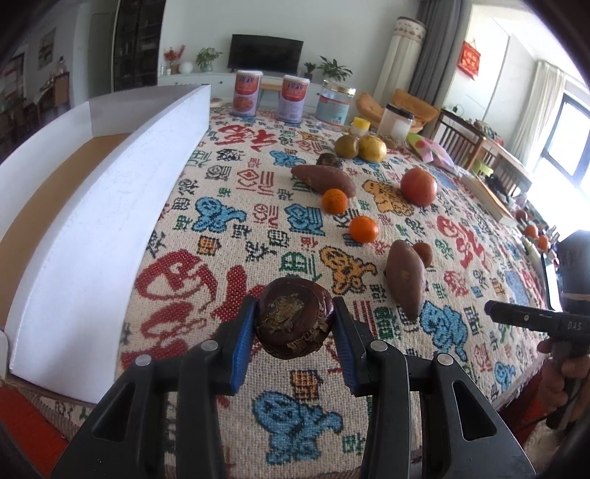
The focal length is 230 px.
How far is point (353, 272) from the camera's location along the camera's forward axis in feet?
0.705

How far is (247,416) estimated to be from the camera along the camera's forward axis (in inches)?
4.47

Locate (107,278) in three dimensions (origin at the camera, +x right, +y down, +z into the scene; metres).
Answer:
(-0.124, 0.023, 0.115)

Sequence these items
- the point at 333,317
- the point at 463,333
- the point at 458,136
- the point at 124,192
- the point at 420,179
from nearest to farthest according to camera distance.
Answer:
the point at 333,317 → the point at 124,192 → the point at 463,333 → the point at 420,179 → the point at 458,136

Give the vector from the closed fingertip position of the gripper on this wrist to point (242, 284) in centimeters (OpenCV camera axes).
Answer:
(-4.0, -0.1, 5.3)

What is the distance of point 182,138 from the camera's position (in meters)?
0.251

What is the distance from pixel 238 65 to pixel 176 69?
0.805 metres

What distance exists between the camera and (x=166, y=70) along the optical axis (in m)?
1.898

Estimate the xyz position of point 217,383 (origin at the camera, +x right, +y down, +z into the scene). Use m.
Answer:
(-0.024, 0.045, 0.061)

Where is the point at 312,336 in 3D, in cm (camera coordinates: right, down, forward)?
(0.9, 4.0, 9.2)

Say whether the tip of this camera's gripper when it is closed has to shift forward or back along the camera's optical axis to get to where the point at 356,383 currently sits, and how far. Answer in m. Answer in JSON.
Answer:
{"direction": "back", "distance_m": 0.069}

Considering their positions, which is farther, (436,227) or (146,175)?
(436,227)

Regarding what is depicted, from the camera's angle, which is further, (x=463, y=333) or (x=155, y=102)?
(x=155, y=102)

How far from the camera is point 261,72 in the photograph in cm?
42.3

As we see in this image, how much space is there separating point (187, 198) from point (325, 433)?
0.265 m

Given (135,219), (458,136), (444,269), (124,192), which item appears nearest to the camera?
(124,192)

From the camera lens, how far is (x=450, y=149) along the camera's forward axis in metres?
1.725

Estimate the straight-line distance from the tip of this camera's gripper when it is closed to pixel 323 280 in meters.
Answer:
0.077

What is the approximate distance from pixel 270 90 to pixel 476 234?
2.451 m

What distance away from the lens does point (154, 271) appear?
0.560 feet

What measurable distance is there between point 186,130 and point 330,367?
0.321 meters

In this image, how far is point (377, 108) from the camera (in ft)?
5.978

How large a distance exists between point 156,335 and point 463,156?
2.403 meters

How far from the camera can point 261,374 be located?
0.446 ft

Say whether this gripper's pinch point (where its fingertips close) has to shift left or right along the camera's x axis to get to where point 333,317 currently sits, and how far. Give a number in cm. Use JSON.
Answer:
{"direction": "right", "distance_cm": 2.0}

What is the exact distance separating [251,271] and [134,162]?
0.136 metres

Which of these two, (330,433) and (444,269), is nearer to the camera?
(330,433)
